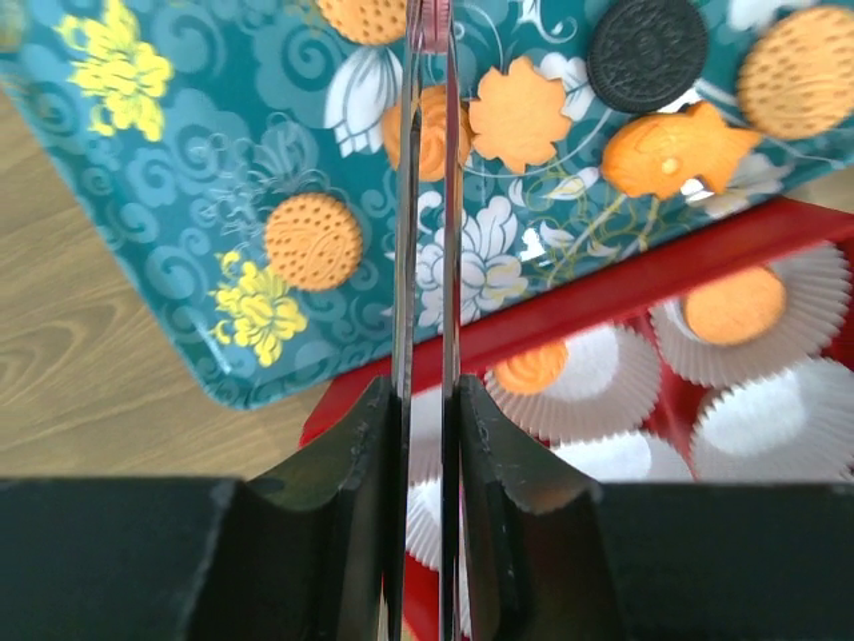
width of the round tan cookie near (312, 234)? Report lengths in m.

0.048 metres

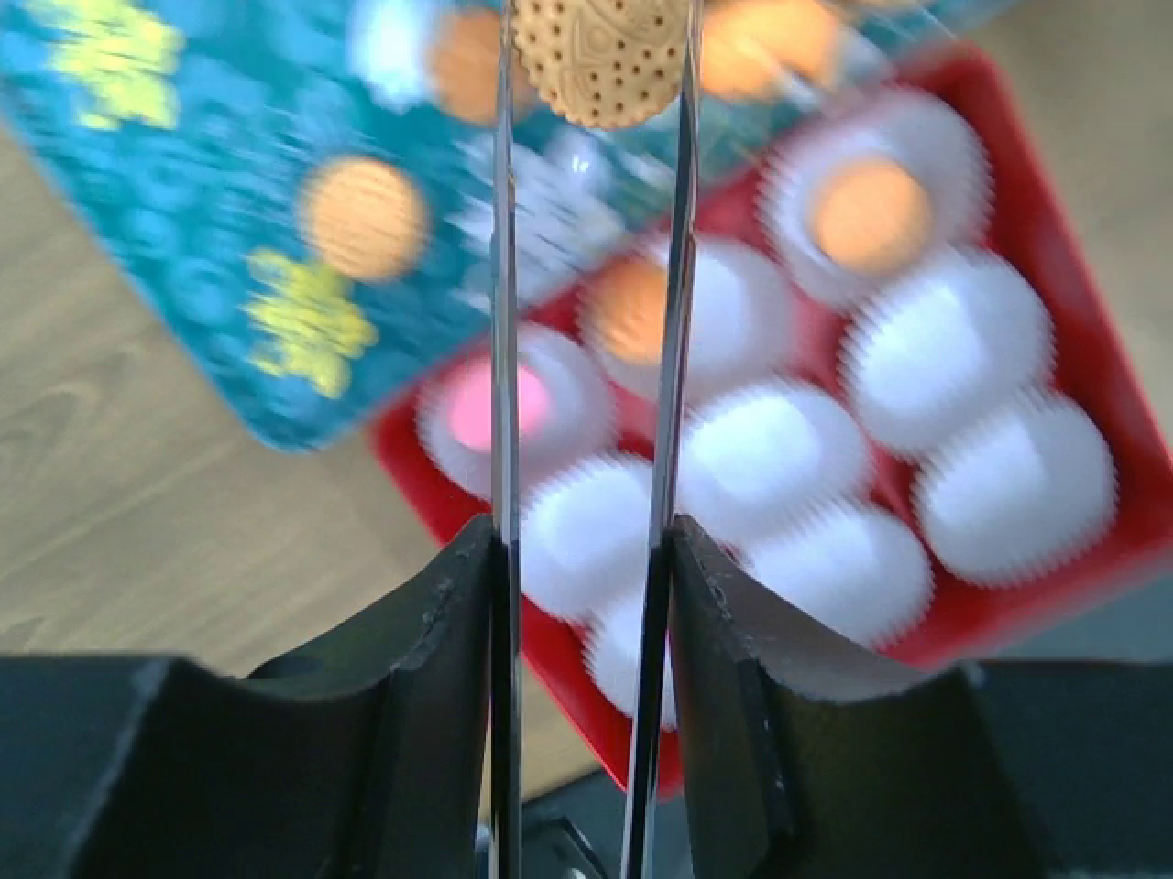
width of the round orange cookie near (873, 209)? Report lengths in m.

0.046 metres

